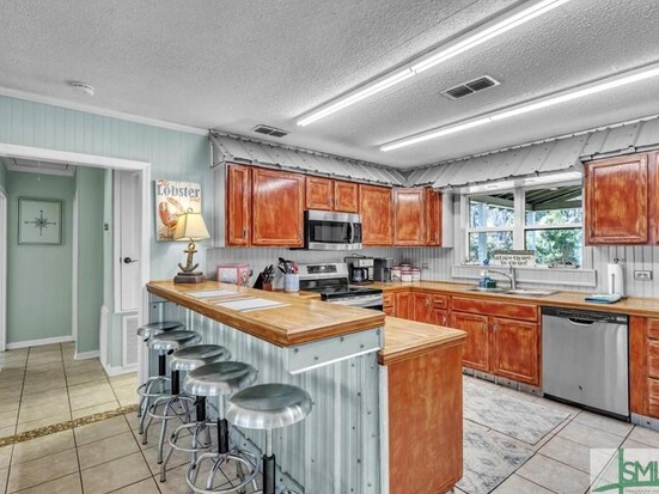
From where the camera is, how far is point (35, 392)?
375cm

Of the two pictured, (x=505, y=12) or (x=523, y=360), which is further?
(x=523, y=360)

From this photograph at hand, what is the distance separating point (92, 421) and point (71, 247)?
3.52 meters

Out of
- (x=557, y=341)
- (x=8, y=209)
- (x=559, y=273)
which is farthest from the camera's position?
(x=8, y=209)

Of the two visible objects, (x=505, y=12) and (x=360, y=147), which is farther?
(x=360, y=147)

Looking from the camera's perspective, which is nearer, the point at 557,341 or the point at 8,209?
the point at 557,341

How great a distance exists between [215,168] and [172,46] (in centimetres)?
166

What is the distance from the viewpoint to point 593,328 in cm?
327

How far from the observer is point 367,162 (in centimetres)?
520

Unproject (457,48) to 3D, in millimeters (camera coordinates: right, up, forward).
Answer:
(729, 1133, 2140)

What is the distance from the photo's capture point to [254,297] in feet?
8.01

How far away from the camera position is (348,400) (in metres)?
1.81

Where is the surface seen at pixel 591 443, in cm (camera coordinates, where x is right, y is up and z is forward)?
(193, -145, 279)

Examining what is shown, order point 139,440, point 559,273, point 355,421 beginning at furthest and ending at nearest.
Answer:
1. point 559,273
2. point 139,440
3. point 355,421

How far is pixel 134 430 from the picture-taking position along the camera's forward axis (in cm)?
300

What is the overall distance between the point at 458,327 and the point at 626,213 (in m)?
1.97

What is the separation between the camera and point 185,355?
230cm

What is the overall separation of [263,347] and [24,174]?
521cm

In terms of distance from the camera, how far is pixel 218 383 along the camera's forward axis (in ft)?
6.14

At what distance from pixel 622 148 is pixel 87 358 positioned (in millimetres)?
6377

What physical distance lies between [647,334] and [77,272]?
6203mm

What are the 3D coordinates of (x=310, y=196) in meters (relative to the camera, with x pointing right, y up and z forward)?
(-0.22, 0.59, 4.38)

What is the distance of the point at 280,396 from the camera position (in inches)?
66.2
